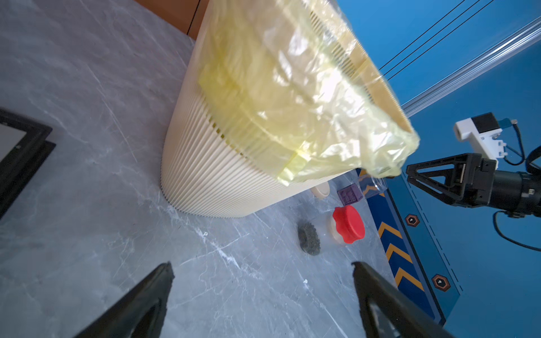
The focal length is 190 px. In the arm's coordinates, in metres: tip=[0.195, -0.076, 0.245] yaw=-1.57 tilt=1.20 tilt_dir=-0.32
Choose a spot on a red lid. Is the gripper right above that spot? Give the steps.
Red lid: pixel (350, 226)
Going straight down, the gripper lands at: (152, 295)
Offset right in the image ≈ 0.282 m
Offset up in the image ≈ 0.106 m
Image right, in the arm's axes = (cos(yaw), sin(yaw)) = (cos(-1.57), sin(-1.57)) = (0.001, -1.000)
Image up, in the arm's axes = (-sin(yaw), cos(yaw)) = (1.000, 0.001)
Move = offset right × image right + offset up × image up = 0.282 × (0.001, -1.000) + 0.106 × (1.000, 0.001) = (0.106, -0.282) m
New position = tip + move = (0.195, -0.076) + (0.106, -0.282) = (0.301, -0.358) m
Length of the move = √(0.106² + (-0.282)²) = 0.301 m
Lined up (within 0.02 m)? 0.301 ≥ 0.02, so no
